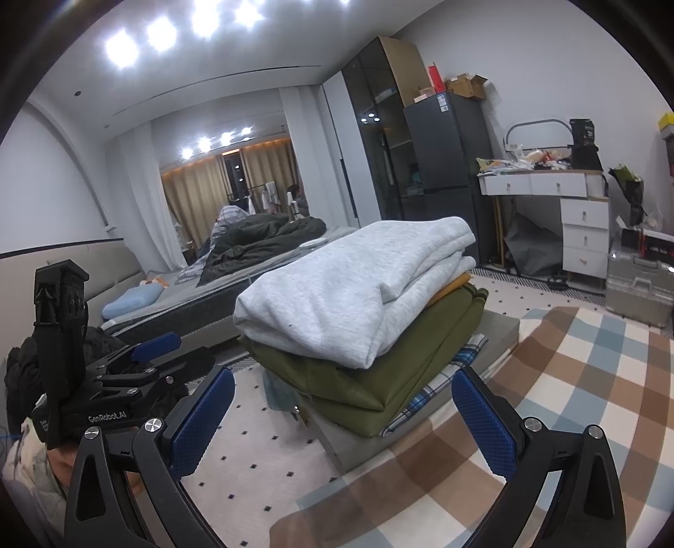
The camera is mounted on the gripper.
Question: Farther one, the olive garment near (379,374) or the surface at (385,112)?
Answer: surface at (385,112)

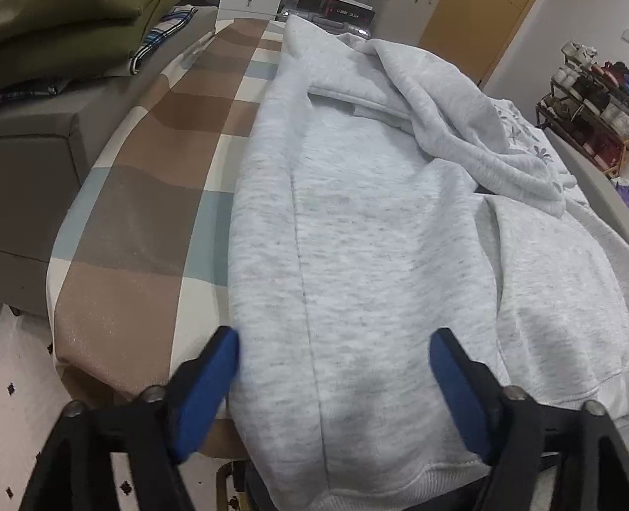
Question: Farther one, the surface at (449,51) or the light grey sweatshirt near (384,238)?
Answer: surface at (449,51)

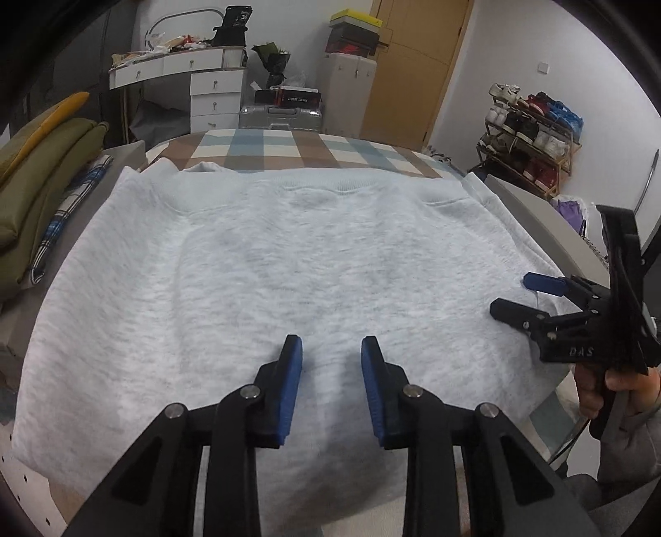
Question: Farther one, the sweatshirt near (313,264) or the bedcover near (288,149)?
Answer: bedcover

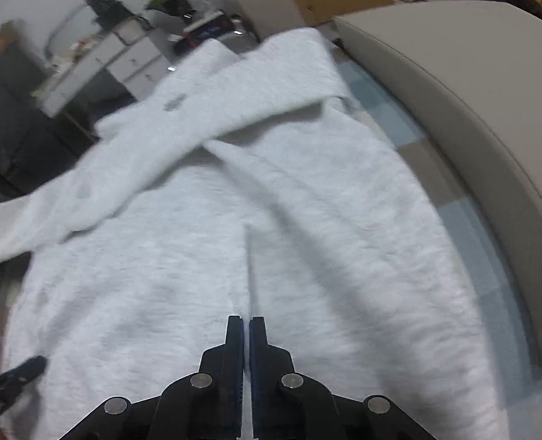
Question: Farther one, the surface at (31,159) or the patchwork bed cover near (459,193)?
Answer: surface at (31,159)

